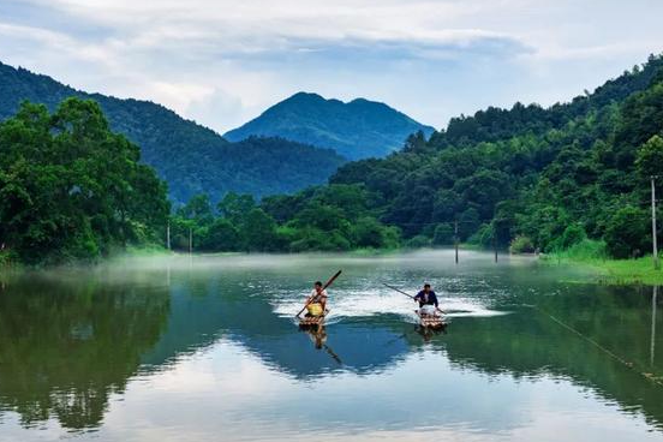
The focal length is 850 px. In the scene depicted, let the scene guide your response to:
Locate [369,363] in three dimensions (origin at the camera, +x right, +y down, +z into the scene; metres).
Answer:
(1.01, 3.82, 22.75)

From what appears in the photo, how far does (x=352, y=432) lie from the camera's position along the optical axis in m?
14.8

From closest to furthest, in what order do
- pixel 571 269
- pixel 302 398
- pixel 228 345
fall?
pixel 302 398 < pixel 228 345 < pixel 571 269

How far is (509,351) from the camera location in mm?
24639

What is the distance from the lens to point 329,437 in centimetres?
1452

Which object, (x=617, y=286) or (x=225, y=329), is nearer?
(x=225, y=329)

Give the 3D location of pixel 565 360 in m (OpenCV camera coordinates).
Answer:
(6.27, 3.76, 22.89)

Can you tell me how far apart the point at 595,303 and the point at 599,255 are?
3525 centimetres

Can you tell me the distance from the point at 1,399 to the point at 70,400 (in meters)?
1.51

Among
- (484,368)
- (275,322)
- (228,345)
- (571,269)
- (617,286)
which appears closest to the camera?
(484,368)

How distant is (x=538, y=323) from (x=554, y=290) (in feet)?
54.4

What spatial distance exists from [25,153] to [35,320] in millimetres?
47118

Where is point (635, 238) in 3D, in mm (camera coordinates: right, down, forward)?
(23359, 1341, 65619)

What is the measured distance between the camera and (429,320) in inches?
1197

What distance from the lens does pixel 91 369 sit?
21.6 m

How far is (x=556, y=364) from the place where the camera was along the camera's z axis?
2229 centimetres

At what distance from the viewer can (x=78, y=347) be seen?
83.6 feet

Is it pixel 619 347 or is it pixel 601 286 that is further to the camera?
pixel 601 286

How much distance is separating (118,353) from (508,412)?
12.4 meters

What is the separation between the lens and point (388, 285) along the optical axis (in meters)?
51.4

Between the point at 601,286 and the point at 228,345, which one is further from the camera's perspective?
the point at 601,286

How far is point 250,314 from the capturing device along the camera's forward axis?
35.7 meters

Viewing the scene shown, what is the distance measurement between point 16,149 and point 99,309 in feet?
139
